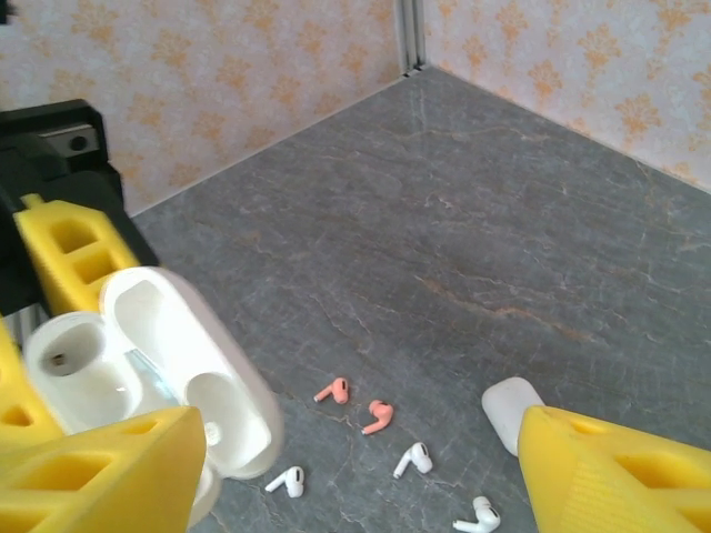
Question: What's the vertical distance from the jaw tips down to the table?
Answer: approx. 27.7 centimeters

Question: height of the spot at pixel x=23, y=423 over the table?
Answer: approx. 28.4 centimeters

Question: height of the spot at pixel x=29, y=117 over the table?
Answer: approx. 31.5 centimeters

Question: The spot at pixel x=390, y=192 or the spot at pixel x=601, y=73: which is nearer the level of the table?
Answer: the spot at pixel x=390, y=192

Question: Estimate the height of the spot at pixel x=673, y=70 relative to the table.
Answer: approx. 9.7 centimeters

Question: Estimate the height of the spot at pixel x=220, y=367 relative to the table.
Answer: approx. 28.1 centimeters

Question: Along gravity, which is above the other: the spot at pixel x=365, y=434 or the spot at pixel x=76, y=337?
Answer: the spot at pixel x=76, y=337

